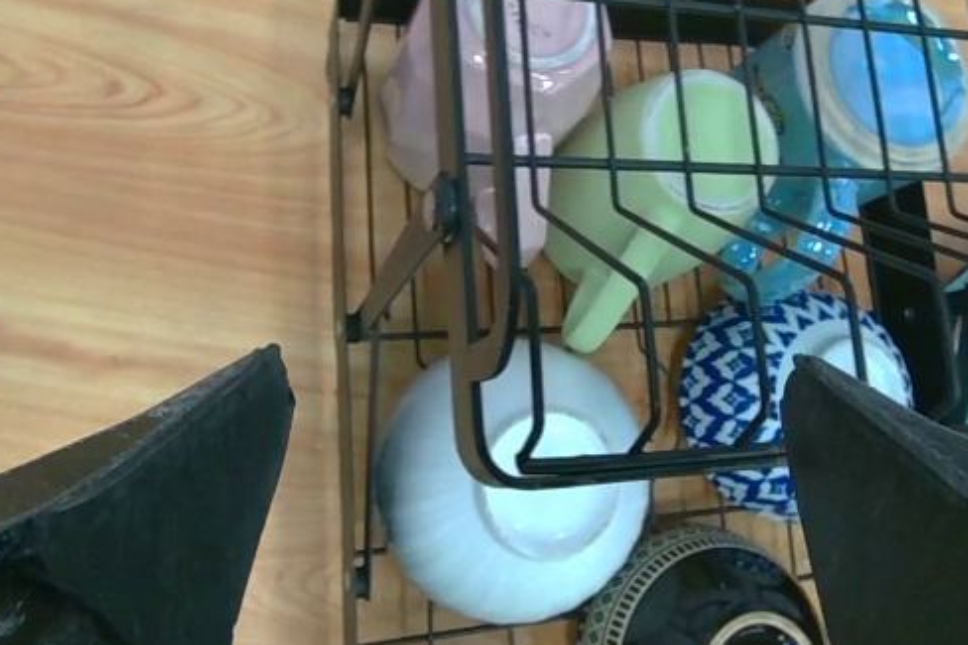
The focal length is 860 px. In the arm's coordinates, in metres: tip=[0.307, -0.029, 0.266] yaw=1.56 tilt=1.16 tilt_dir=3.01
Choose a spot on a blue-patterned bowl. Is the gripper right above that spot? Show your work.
Blue-patterned bowl: pixel (810, 324)
Spot straight below the gripper: (392, 436)
Error right in the image ≈ 0.182 m
Error up in the image ≈ 0.053 m
Image right, in the arm's axes = (cos(yaw), sin(yaw)) = (cos(1.56), sin(1.56)) = (0.011, 1.000)
Image up, in the arm's axes = (-sin(yaw), cos(yaw)) = (-1.000, 0.011)
Move = error right × image right + error up × image up = 0.182 × (0.011, 1.000) + 0.053 × (-1.000, 0.011) = (-0.051, 0.183) m
Goal = tip + move = (0.307, -0.029) + (-0.051, 0.183) = (0.256, 0.154) m
Length of the move = √((-0.051)² + 0.183²) = 0.190 m
Lined up (within 0.02 m)? 0.190 ≥ 0.02, so no
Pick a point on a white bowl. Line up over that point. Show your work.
White bowl: pixel (506, 552)
Spot straight below the gripper: (392, 436)
Error right in the image ≈ 0.040 m
Error up in the image ≈ -0.043 m
Image right, in the arm's axes = (cos(yaw), sin(yaw)) = (cos(1.56), sin(1.56)) = (0.011, 1.000)
Image up, in the arm's axes = (-sin(yaw), cos(yaw)) = (-1.000, 0.011)
Move = error right × image right + error up × image up = 0.040 × (0.011, 1.000) + (-0.043) × (-1.000, 0.011) = (0.043, 0.040) m
Goal = tip + move = (0.307, -0.029) + (0.043, 0.040) = (0.350, 0.011) m
Length of the move = √(0.043² + 0.040²) = 0.059 m
Lined up to begin with (within 0.02 m)? 0.059 ≥ 0.02, so no
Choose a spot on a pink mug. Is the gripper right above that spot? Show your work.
Pink mug: pixel (566, 20)
Spot straight below the gripper: (392, 436)
Error right in the image ≈ 0.043 m
Error up in the image ≈ 0.142 m
Image right, in the arm's axes = (cos(yaw), sin(yaw)) = (cos(1.56), sin(1.56)) = (0.011, 1.000)
Image up, in the arm's axes = (-sin(yaw), cos(yaw)) = (-1.000, 0.011)
Move = error right × image right + error up × image up = 0.043 × (0.011, 1.000) + 0.142 × (-1.000, 0.011) = (-0.142, 0.045) m
Goal = tip + move = (0.307, -0.029) + (-0.142, 0.045) = (0.165, 0.016) m
Length of the move = √((-0.142)² + 0.045²) = 0.149 m
Lined up (within 0.02 m)? 0.149 ≥ 0.02, so no
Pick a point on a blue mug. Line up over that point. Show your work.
Blue mug: pixel (816, 60)
Spot straight below the gripper: (392, 436)
Error right in the image ≈ 0.144 m
Error up in the image ≈ 0.143 m
Image right, in the arm's axes = (cos(yaw), sin(yaw)) = (cos(1.56), sin(1.56)) = (0.011, 1.000)
Image up, in the arm's axes = (-sin(yaw), cos(yaw)) = (-1.000, 0.011)
Move = error right × image right + error up × image up = 0.144 × (0.011, 1.000) + 0.143 × (-1.000, 0.011) = (-0.141, 0.146) m
Goal = tip + move = (0.307, -0.029) + (-0.141, 0.146) = (0.166, 0.117) m
Length of the move = √((-0.141)² + 0.146²) = 0.203 m
Lined up to begin with (within 0.02 m)? 0.203 ≥ 0.02, so no
